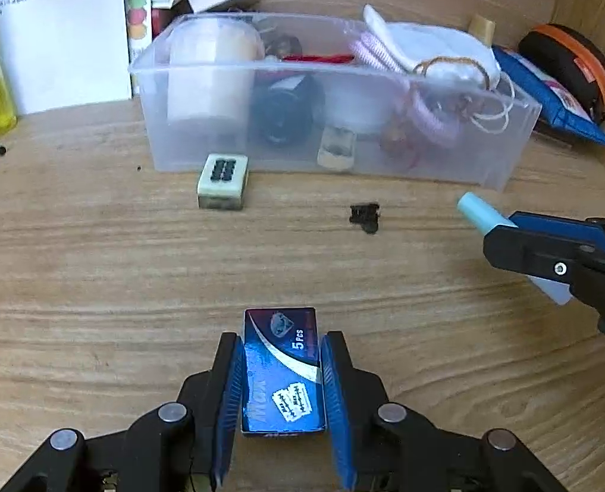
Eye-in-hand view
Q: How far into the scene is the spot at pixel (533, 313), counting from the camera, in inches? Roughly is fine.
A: 7
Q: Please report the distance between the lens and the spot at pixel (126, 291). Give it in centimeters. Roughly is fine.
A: 16
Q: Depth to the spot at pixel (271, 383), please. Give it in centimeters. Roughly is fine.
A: 11
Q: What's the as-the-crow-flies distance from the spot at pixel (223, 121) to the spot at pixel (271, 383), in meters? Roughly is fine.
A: 0.15
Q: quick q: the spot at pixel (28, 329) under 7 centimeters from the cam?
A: No.
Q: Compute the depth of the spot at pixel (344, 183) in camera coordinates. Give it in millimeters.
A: 233
